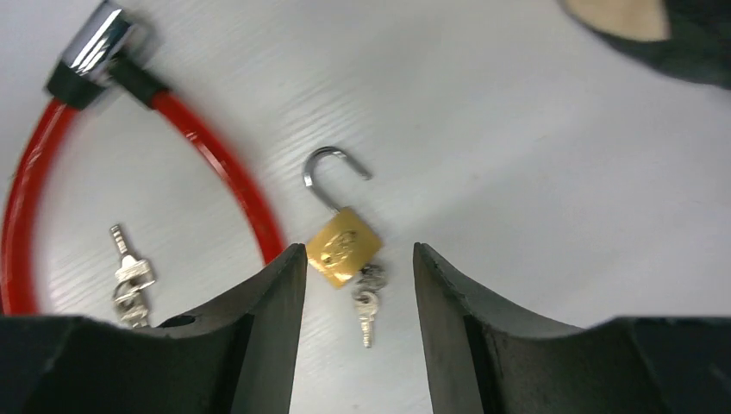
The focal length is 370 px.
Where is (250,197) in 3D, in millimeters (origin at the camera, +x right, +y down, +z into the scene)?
(-63, -6, 208)

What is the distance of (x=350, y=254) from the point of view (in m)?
0.208

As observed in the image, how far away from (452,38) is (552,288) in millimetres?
155

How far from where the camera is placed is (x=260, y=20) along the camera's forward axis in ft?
0.688

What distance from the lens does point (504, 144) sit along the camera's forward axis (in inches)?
8.33

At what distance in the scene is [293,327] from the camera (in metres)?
0.118

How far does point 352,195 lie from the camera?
0.216 m

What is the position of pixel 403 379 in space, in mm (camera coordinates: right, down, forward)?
(24, 103, 223)

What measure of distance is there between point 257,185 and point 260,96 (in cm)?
5.1

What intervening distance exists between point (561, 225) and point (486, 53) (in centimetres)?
10.7

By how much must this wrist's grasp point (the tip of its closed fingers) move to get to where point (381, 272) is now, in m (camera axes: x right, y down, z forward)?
(0.012, 0.021, 0.068)

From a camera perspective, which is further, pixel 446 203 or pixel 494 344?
pixel 446 203

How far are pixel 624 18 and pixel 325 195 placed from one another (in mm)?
179

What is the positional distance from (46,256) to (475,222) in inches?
10.15

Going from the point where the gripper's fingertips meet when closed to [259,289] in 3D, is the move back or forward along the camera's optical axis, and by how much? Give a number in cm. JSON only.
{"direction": "back", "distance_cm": 5.4}

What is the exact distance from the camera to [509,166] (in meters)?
0.212

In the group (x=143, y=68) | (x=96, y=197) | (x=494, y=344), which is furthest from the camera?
(x=96, y=197)

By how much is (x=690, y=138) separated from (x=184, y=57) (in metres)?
0.292

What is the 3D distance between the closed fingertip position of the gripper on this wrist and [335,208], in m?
0.069

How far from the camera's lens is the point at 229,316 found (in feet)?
0.252

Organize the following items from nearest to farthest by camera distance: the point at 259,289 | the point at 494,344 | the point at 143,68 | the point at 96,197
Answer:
the point at 494,344 < the point at 259,289 < the point at 143,68 < the point at 96,197

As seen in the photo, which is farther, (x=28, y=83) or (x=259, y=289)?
(x=28, y=83)

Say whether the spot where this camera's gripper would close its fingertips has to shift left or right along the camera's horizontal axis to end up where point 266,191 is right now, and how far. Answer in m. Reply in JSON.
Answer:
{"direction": "left", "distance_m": 0.055}

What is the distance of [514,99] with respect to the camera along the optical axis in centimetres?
21.0

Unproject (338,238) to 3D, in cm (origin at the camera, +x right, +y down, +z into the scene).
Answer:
(-1.4, 1.7, 20.7)

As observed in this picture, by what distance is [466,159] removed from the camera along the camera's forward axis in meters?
0.213
